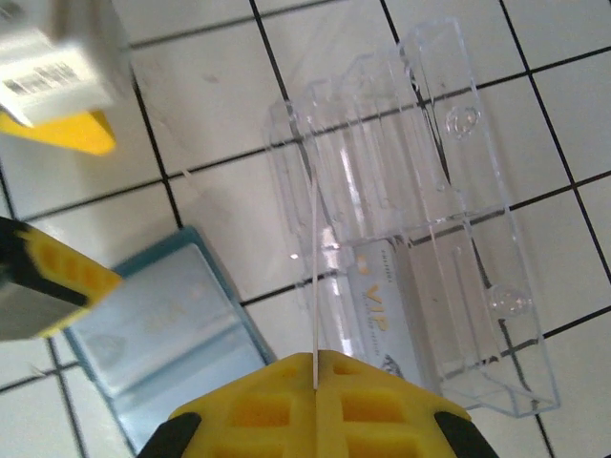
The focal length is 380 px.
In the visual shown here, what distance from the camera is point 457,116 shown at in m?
0.293

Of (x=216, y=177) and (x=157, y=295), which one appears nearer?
(x=157, y=295)

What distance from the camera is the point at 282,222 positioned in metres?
0.268

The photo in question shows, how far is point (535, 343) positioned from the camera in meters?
0.281

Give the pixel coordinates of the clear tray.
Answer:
(458,172)

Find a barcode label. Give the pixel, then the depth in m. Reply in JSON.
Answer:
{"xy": [47, 75], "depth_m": 0.118}

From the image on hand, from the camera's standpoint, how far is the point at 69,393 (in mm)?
238

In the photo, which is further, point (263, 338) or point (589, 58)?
point (589, 58)

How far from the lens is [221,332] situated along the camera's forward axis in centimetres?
24.9

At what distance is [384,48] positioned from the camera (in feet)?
0.957

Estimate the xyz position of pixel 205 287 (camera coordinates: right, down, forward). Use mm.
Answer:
(-66, 36, 251)

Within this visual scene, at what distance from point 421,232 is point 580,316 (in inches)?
5.60

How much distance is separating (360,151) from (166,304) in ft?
0.568

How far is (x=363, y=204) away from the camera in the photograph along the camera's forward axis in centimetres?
27.6

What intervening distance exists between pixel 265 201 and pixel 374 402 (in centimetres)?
20.9

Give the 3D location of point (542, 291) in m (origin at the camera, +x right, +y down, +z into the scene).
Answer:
(0.182, 0.045, 0.286)

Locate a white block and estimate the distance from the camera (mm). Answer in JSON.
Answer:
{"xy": [385, 307], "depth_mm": 208}

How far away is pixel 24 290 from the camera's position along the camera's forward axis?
0.426 ft

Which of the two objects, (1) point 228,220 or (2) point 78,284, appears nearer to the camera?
(2) point 78,284

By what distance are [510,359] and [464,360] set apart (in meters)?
0.036
